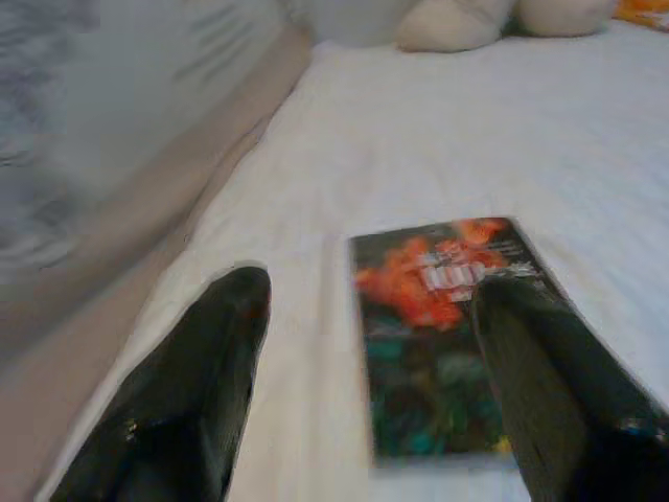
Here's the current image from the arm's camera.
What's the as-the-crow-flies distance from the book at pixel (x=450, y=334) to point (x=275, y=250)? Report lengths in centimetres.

19.4

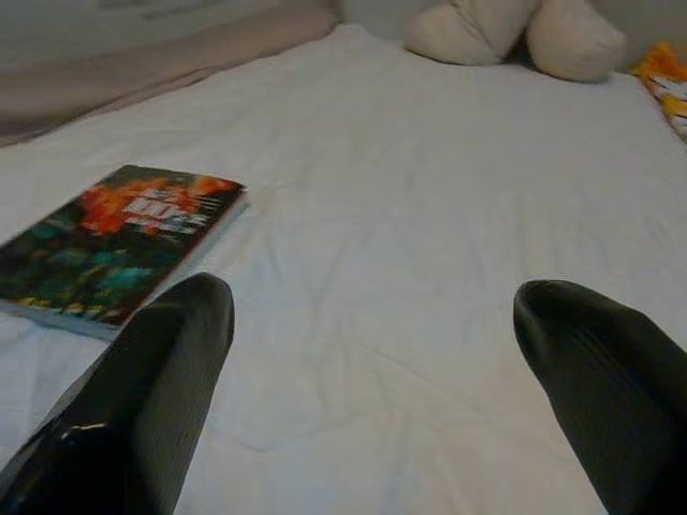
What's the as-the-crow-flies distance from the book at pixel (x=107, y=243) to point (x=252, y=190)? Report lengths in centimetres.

15.6

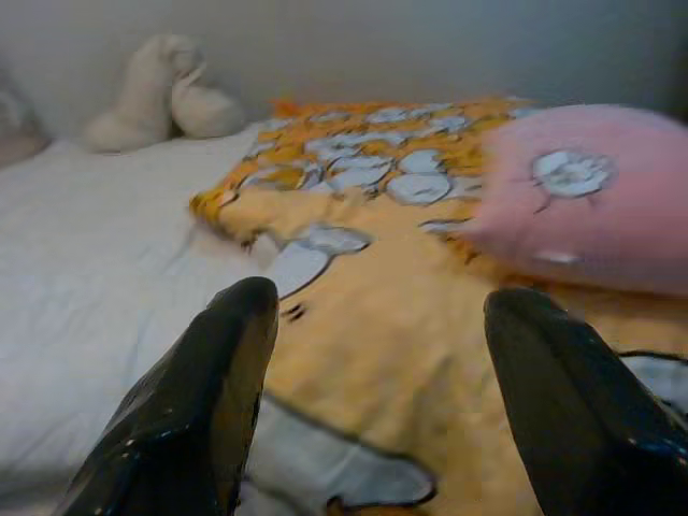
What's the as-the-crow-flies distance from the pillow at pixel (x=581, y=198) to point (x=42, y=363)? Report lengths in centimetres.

58.0

